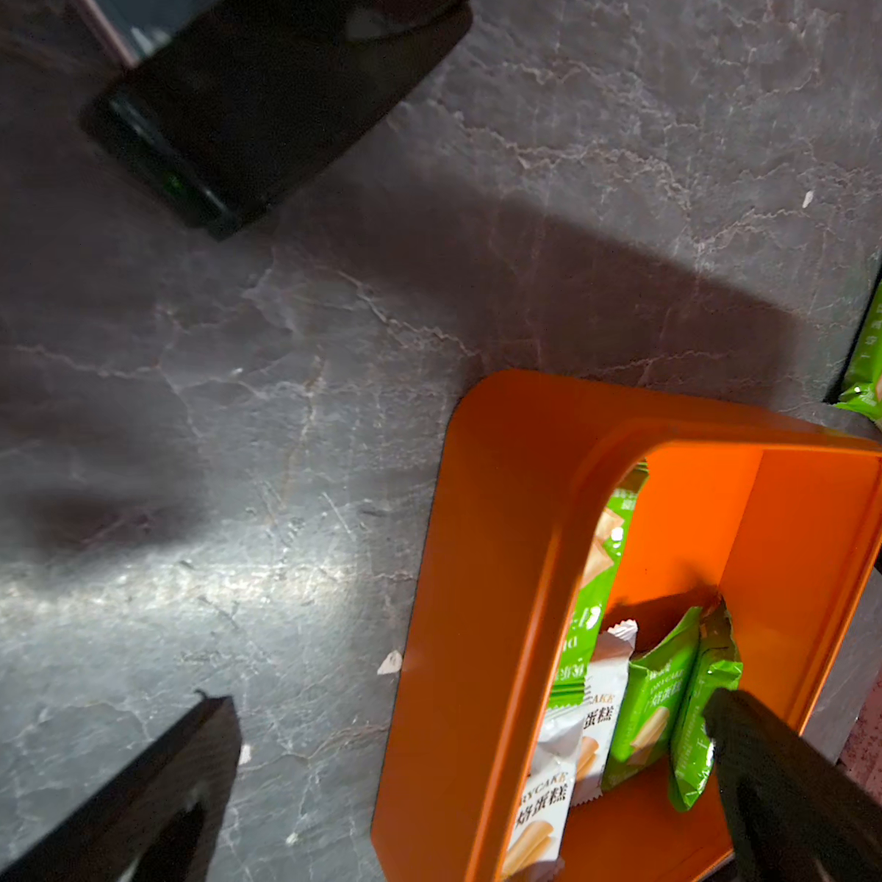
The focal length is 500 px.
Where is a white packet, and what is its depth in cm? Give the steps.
Location: (605, 690)
Edges: (580, 803), (618, 623)
Size in pixels = √((618 − 580)² + (803 − 623)²) = 184 px
Real size ≈ 8.1 cm
Depth = focal length × real size / size in pixels = 500 × 8.1 / 184 = 22.0 cm
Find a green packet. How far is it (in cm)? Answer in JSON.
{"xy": [717, 669], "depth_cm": 22.4}
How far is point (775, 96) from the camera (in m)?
0.182
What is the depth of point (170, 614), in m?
0.123
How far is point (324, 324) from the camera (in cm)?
12.1
